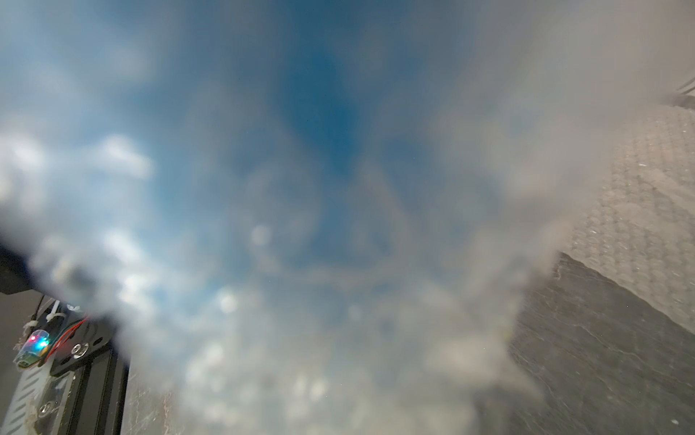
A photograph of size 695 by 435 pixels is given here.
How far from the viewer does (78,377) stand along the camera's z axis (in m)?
0.262

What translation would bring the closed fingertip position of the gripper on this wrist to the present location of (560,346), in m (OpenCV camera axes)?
(0.160, 0.037, 0.081)

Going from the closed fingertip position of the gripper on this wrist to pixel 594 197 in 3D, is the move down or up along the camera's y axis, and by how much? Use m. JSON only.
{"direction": "up", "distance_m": 0.068}

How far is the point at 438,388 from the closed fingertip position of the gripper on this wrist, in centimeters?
13.0

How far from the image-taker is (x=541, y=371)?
0.170 meters

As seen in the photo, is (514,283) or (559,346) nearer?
(559,346)

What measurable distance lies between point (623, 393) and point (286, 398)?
235 mm

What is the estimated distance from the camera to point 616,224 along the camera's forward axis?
8.53 inches

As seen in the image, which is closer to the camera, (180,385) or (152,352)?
(180,385)

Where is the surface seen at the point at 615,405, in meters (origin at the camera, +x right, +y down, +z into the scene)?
(0.172, 0.110, 0.152)

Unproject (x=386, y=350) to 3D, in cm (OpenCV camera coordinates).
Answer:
(3.9, 10.5, 20.5)

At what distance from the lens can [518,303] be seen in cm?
20.1

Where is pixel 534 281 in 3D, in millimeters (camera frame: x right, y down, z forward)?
(166, 51, 208)

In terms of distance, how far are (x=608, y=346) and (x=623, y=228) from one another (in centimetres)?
10.7

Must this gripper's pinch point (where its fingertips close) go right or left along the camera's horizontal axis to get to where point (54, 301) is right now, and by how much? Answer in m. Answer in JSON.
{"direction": "left", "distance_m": 0.365}

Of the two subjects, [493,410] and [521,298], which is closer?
[493,410]

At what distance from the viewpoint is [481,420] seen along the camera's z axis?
0.536ft

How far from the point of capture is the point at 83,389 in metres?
0.253

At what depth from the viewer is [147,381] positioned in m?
0.244

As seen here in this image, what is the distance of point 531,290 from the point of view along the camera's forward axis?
0.204m

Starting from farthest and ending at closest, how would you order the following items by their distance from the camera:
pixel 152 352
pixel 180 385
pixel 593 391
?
pixel 152 352 > pixel 180 385 > pixel 593 391

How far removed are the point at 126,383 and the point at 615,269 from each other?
1.524 feet

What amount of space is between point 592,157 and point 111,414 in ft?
1.803

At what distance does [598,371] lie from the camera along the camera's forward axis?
6.43 inches

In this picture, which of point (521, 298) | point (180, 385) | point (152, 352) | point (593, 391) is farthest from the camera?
point (152, 352)

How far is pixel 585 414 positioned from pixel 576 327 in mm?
52

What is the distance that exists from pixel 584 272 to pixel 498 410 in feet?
0.429
